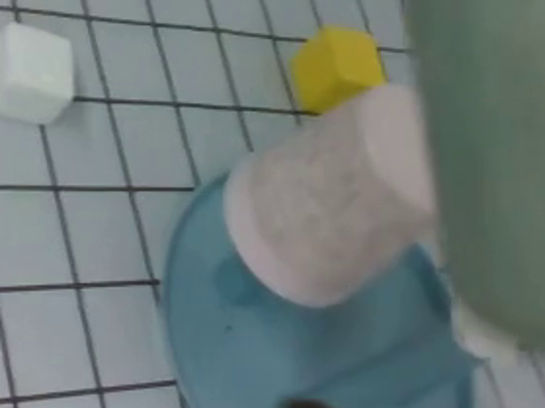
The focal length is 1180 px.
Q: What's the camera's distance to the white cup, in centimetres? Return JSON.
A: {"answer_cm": 46.4}
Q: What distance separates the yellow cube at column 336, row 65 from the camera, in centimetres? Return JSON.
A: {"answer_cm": 62.0}
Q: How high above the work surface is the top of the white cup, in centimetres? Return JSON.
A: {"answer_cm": 14.9}
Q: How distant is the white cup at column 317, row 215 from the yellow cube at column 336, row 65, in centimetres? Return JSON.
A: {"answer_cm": 17.4}
